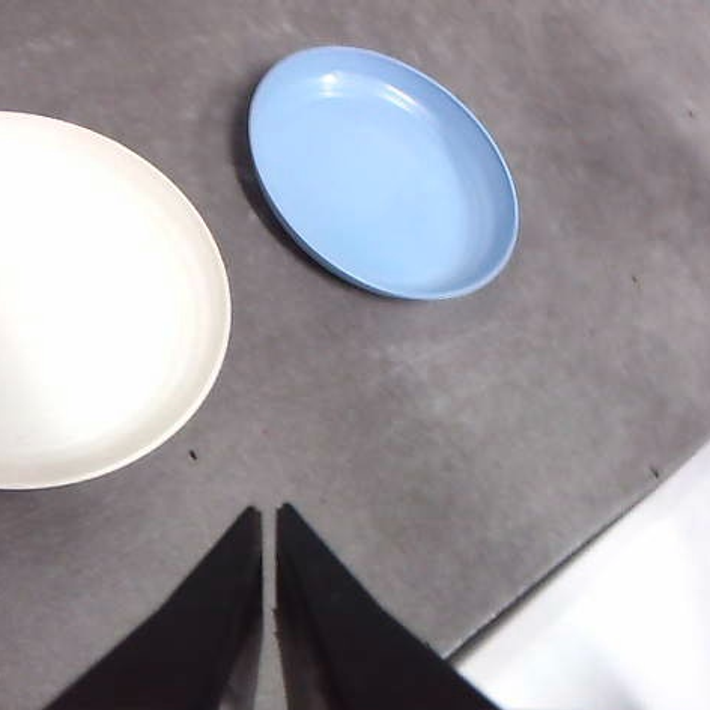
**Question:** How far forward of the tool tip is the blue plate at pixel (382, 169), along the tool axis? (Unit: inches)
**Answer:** approx. 15.6 in

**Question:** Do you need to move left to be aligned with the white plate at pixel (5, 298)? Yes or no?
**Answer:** yes

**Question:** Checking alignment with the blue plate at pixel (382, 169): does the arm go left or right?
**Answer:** right

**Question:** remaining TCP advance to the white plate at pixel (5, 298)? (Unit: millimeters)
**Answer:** approx. 227 mm

